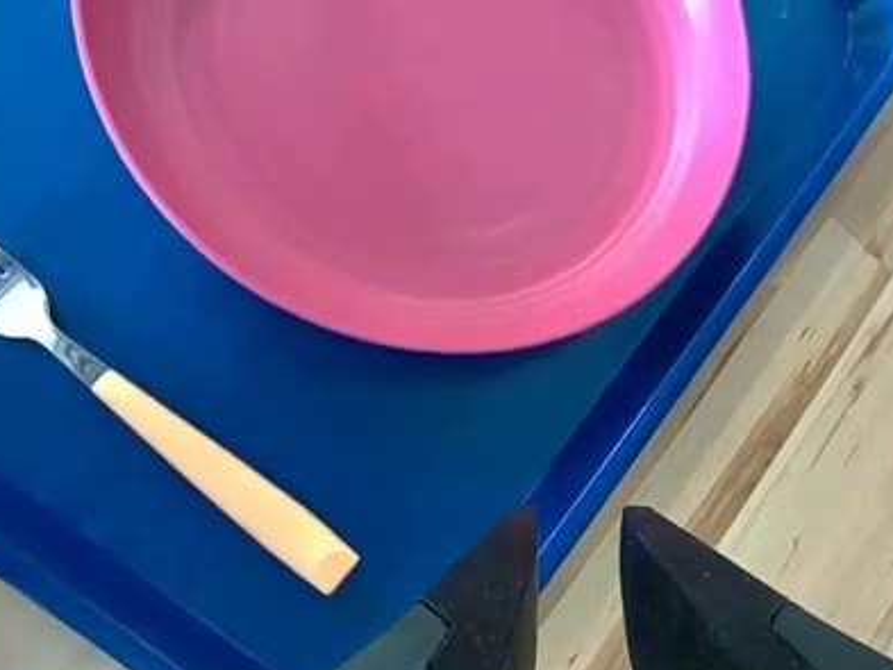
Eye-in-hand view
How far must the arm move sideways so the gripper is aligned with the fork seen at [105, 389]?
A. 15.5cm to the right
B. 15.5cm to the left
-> B. 15.5cm to the left
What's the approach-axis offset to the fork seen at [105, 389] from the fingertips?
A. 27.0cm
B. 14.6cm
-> B. 14.6cm
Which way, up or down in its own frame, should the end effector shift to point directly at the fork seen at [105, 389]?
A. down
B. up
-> A. down
